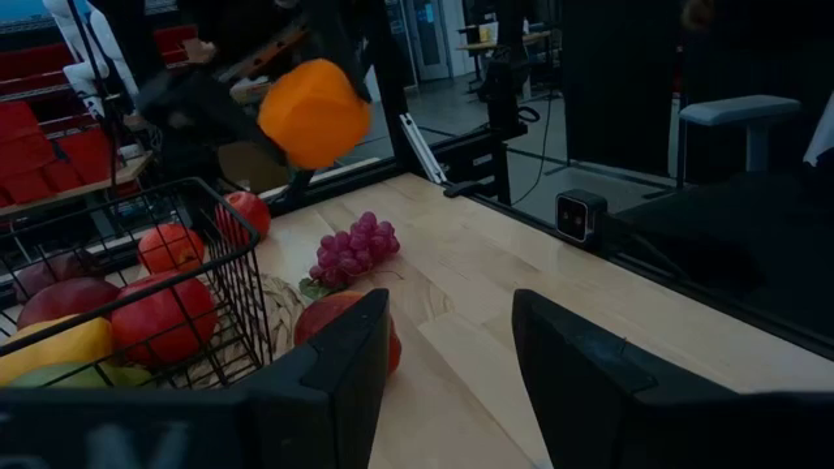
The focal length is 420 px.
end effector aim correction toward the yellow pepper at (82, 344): Left: 27.9 cm, then down: 13.7 cm
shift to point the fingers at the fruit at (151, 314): Left: 23.8 cm, then down: 12.6 cm
